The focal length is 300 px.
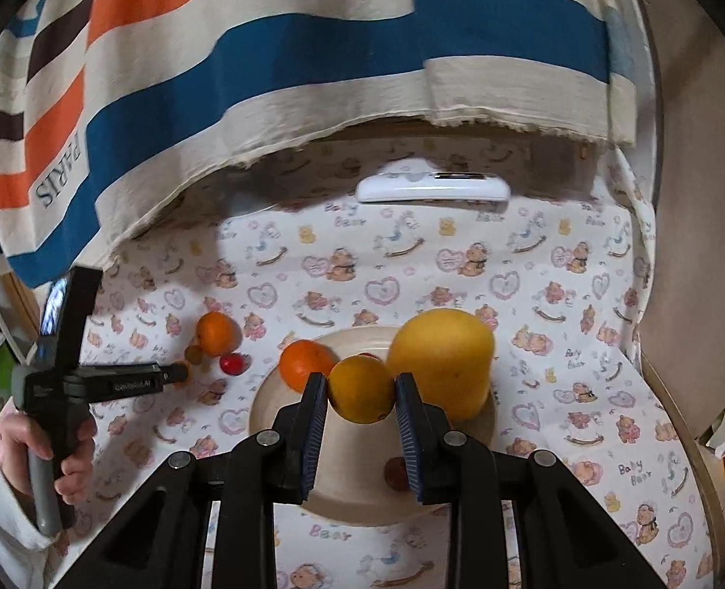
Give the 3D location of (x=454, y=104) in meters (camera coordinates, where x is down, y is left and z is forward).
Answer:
(-0.137, -0.066, 0.177)

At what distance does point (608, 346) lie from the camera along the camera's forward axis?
0.284 meters

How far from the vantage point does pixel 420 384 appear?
17.8cm

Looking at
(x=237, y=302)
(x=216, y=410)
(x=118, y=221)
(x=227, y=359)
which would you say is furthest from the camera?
(x=237, y=302)

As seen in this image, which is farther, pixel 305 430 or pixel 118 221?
pixel 118 221

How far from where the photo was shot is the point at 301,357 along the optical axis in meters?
0.245

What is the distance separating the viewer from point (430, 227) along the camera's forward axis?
267 mm

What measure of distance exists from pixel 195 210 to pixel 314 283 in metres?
0.221

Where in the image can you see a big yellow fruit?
(442, 362)

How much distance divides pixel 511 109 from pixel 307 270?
23.6 centimetres

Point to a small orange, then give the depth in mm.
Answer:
(361, 389), 112 mm

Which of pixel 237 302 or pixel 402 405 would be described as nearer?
pixel 402 405

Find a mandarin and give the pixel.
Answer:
(305,365)

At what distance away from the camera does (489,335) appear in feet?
0.610

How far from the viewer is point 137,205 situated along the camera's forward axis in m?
0.184

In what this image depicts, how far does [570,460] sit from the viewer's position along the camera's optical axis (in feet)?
0.572

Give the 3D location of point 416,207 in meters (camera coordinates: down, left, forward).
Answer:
(-0.079, -0.048, 0.261)

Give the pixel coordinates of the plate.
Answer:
(281, 400)

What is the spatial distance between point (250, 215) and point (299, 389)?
0.182m

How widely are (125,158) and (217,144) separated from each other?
8.5 cm

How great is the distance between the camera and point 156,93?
16.9cm
